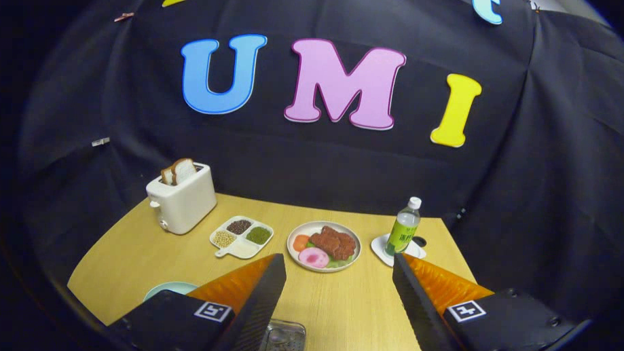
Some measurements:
Query: Find the depth of the pale blue plate at (182, 287). Measure in centimetres.
Result: 38.3cm
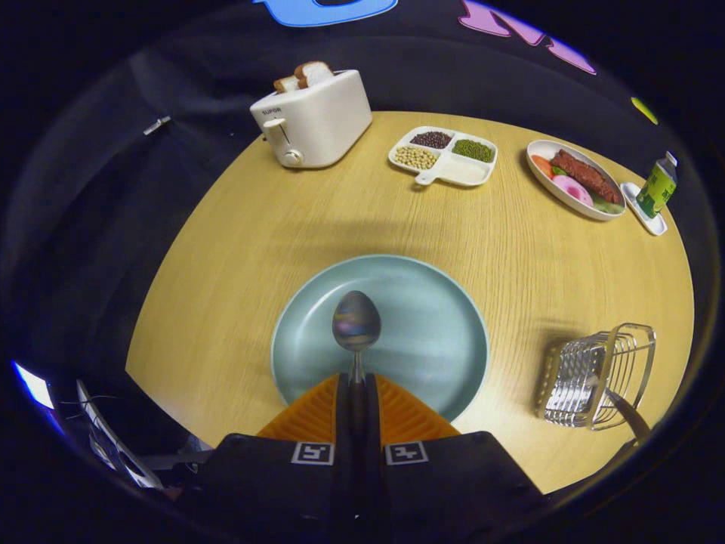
Query: Find the depth of point (424, 186). Measure in centimetres.
Result: 32.9cm
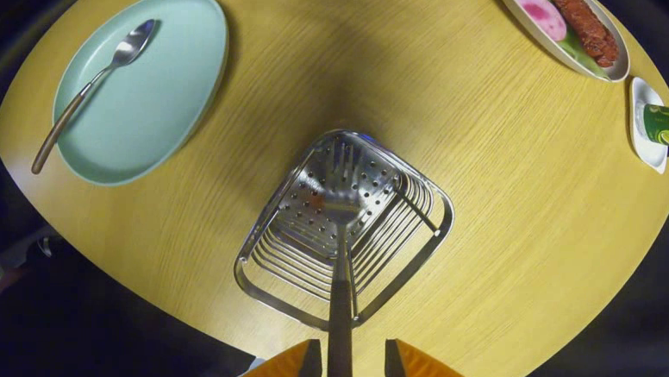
Query: Find the depth of the round table at (491, 198). Measure in centimetres.
Result: 22.1cm
